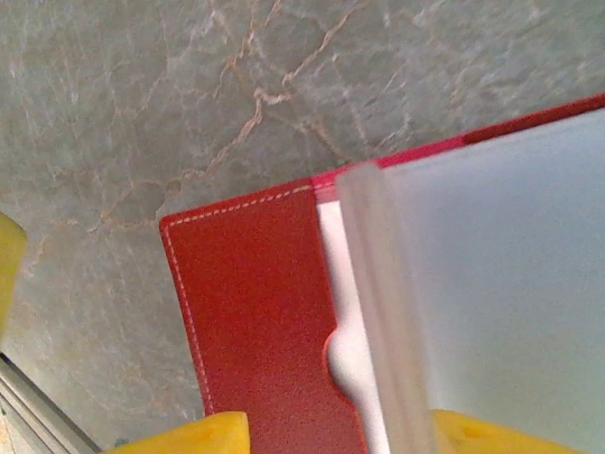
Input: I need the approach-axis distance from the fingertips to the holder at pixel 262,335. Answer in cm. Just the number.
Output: 4.1
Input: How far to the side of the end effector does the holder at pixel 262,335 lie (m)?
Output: 0.022 to the left
